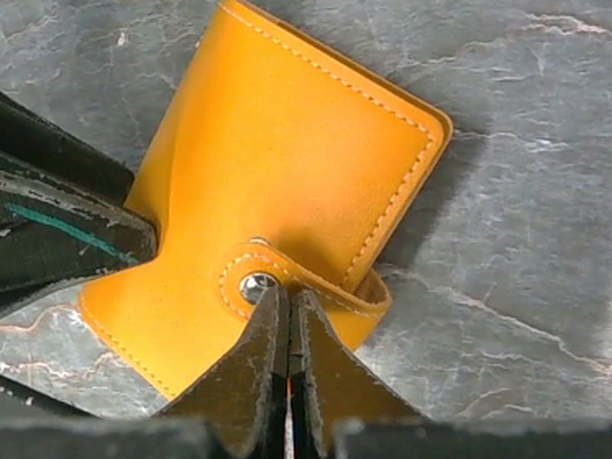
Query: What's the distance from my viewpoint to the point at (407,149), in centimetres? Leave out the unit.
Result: 14.8
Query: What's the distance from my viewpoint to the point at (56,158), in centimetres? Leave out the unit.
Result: 17.7
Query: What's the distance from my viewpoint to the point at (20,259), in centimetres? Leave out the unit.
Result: 15.8
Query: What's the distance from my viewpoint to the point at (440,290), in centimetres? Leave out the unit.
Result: 16.7
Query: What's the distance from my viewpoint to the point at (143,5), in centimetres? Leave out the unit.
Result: 19.9
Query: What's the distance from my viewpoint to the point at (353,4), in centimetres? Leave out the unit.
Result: 17.2
